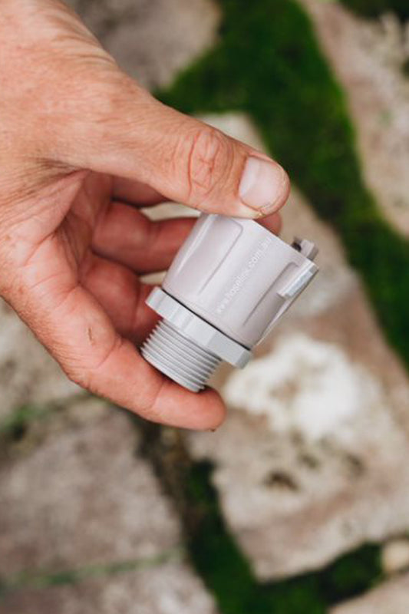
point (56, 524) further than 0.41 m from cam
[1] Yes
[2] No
1
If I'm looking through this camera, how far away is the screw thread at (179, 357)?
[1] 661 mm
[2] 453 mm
2
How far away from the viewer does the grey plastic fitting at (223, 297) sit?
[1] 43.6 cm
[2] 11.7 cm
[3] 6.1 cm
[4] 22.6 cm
1
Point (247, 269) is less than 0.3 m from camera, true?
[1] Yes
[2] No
2
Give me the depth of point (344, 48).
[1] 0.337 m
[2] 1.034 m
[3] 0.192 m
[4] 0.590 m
4
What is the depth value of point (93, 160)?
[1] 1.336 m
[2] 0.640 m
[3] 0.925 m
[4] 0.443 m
4
